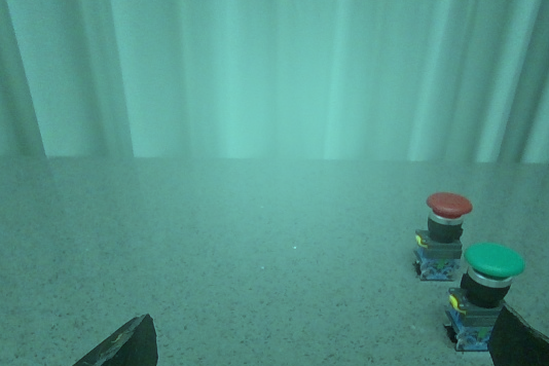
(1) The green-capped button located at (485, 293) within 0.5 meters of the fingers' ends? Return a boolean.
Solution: true
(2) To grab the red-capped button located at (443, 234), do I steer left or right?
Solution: right
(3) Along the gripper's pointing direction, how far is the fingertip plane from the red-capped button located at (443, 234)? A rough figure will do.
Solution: approximately 0.24 meters
